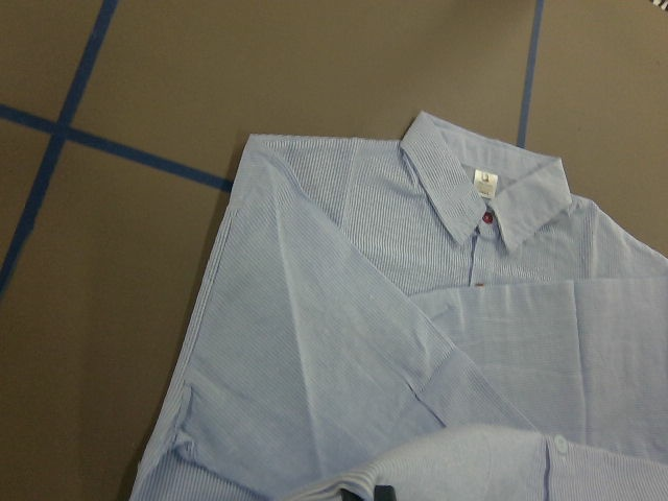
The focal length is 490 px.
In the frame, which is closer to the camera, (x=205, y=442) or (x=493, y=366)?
(x=205, y=442)

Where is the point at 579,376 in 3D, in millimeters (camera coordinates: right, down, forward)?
(237, 119, 469)

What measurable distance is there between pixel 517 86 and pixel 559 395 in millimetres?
315

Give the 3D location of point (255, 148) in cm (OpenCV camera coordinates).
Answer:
(-6.6, -8.7, 40.1)

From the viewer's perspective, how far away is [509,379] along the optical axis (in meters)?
0.44

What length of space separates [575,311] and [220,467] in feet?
1.20

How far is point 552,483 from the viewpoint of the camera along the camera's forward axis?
0.29m

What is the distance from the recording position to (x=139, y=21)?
0.39 m

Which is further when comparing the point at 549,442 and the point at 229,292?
the point at 229,292

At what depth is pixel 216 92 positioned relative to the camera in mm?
400

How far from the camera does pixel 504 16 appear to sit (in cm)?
51.9

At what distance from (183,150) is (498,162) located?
0.988 feet

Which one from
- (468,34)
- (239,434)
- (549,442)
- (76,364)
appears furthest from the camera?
(468,34)

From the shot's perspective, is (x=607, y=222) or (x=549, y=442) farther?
(x=607, y=222)

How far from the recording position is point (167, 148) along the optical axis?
0.38 meters

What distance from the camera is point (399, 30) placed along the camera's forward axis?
47.0cm

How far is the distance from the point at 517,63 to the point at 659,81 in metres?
0.22

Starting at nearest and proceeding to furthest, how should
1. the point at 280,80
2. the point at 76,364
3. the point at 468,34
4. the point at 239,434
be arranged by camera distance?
the point at 76,364 < the point at 239,434 < the point at 280,80 < the point at 468,34

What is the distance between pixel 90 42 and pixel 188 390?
0.905ft

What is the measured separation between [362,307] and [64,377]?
0.23 metres

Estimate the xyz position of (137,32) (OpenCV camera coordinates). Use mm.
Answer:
(-157, -175, 385)

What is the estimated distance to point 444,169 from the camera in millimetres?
459

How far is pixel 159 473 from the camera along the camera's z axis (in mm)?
343
